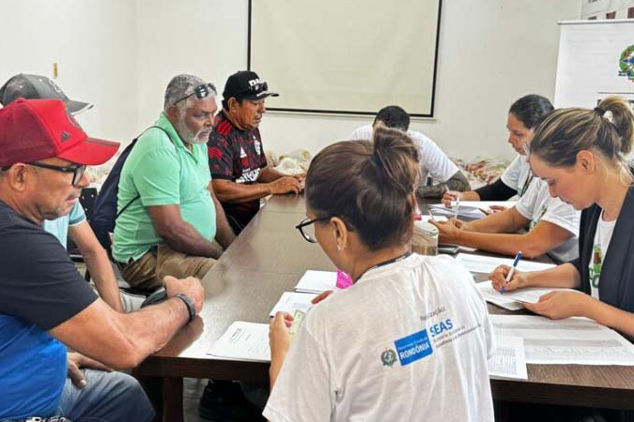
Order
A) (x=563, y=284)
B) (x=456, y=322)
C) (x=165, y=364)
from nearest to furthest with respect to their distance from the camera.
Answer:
1. (x=456, y=322)
2. (x=165, y=364)
3. (x=563, y=284)

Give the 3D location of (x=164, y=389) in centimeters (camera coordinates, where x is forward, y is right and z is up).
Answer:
(224, -47, -56)

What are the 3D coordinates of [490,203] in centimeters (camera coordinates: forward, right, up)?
(330, 78, 3)

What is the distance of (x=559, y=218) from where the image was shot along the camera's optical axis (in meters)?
2.40

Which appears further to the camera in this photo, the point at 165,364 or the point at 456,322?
the point at 165,364

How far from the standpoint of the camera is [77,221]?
2097 millimetres

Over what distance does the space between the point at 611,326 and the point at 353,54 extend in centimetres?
501

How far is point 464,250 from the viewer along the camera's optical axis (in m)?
2.53

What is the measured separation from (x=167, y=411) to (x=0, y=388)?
0.95 meters

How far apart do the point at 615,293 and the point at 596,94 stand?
79.3 inches

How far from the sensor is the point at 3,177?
1.38 meters

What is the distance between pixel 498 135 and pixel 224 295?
5.06 meters

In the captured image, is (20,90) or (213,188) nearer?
(20,90)

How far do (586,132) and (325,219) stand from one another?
2.99 ft

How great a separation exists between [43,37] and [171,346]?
12.3ft

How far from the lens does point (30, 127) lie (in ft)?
4.46

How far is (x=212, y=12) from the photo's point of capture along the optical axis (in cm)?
646

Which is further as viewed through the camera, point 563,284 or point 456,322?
point 563,284

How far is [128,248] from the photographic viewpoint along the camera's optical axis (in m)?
2.72

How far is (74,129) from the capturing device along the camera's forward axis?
4.67 ft

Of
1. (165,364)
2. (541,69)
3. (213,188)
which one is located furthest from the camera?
(541,69)

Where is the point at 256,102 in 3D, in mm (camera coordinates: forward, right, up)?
(3502, -291, 523)

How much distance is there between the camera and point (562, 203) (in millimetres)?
2409
